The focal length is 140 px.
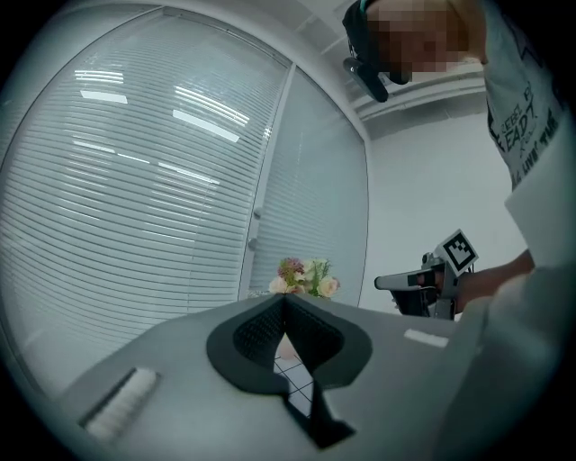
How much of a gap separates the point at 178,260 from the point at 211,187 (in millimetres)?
241

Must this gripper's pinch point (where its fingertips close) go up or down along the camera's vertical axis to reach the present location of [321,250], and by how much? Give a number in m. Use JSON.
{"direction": "down", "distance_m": 0.063}

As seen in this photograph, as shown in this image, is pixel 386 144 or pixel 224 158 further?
pixel 386 144

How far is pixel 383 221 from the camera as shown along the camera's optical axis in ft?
3.818

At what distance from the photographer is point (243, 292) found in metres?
0.421

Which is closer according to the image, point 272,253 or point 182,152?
point 182,152

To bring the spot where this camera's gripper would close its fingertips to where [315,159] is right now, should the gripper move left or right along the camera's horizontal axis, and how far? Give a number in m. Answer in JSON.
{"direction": "right", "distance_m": 0.154}

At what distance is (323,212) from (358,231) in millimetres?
487

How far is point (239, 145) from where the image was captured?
17.32 inches

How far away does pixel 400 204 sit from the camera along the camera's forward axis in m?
1.097

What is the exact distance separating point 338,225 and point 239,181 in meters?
0.635

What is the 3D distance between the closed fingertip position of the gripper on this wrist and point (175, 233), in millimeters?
386

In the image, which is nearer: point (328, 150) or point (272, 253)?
point (272, 253)

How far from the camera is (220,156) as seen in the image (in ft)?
1.306

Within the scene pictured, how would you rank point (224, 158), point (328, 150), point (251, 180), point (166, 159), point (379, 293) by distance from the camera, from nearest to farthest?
point (166, 159)
point (224, 158)
point (251, 180)
point (328, 150)
point (379, 293)

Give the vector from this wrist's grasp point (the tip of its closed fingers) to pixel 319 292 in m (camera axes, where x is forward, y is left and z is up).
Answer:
(0.147, -0.058, -0.075)

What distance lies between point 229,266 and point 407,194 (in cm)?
161.1

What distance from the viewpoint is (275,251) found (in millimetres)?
528

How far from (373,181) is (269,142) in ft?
4.422

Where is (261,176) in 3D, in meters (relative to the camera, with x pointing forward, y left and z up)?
(0.472, 0.091, 0.194)

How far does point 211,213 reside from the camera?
38.6 cm

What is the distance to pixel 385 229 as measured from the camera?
3.725 ft

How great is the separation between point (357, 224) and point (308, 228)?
22.97 inches

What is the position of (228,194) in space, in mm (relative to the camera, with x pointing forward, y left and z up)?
(420, 192, 116)

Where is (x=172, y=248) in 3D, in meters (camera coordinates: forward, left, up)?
(0.314, 0.320, -0.056)

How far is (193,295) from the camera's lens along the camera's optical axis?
0.342 meters

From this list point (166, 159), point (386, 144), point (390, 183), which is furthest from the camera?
point (386, 144)
